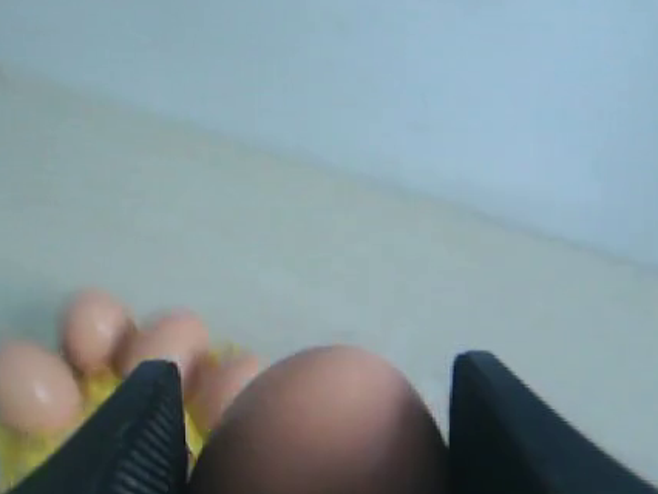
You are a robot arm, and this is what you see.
> How far away does the brown egg located at (314, 493) sit from the point where this was shot, in millimeters?
99
> Which sits further from the lens, the point at (78, 400) or the point at (249, 116)?
point at (249, 116)
> Which is nearest the camera out of the point at (501, 84) and the point at (529, 433)?
point at (529, 433)
> Could you estimate how far the point at (312, 238) is from the camera, in millimeters?
593
> Could you estimate how far the point at (439, 411) is from the camera, in millimeters?
465
> What's the z-distance of the point at (461, 31) from the camera, in millimeters?
486
